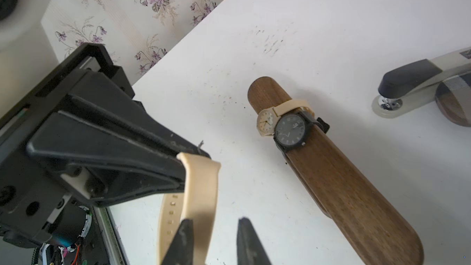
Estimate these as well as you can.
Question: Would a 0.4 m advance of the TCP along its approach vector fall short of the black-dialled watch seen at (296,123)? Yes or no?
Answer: no

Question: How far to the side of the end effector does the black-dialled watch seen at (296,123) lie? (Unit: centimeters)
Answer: Maybe 10.1 cm to the right.

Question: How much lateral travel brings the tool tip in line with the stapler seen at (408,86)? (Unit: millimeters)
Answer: Roughly 247 mm to the right for the stapler seen at (408,86).

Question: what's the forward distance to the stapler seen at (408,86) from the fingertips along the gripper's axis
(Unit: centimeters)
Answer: Approximately 21.2 cm.

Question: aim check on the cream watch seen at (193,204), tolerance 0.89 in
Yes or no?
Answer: yes

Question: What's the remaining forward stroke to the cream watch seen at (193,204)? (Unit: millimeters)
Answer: Close to 7 mm.

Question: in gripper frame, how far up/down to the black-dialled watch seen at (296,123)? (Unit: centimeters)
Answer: In the gripper's own frame, the vertical correction needed to align with the black-dialled watch seen at (296,123) is 6.5 cm down.

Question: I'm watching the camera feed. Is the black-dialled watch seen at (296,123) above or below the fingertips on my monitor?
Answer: The black-dialled watch seen at (296,123) appears above the fingertips in the image.

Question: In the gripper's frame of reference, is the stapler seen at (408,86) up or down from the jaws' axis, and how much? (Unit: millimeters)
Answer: The up/down move of the end effector in its own frame that lines it up with the stapler seen at (408,86) is 33 mm down.

